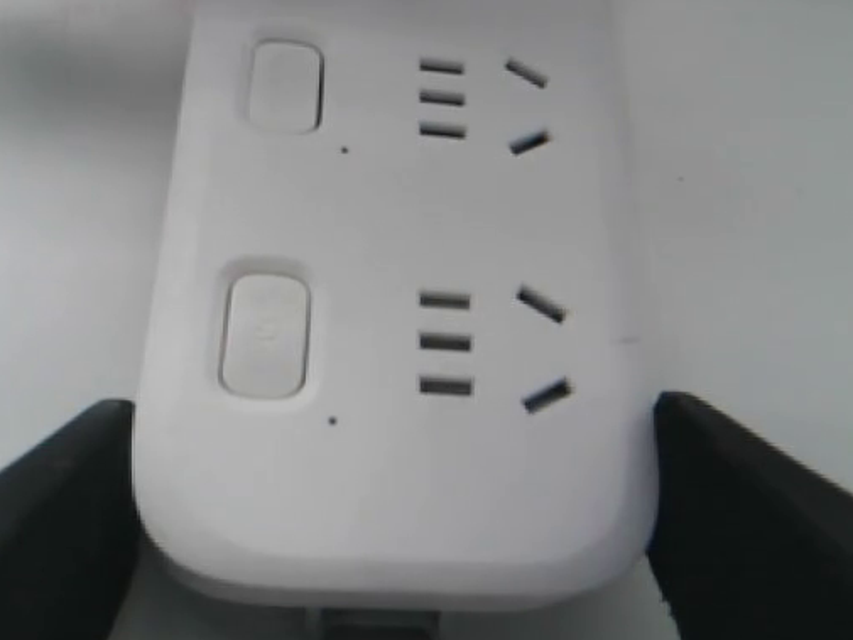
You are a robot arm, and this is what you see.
The breadth of the switch at (262, 367) is about 1 cm.
The z-distance from the camera to the power strip is 10 cm.
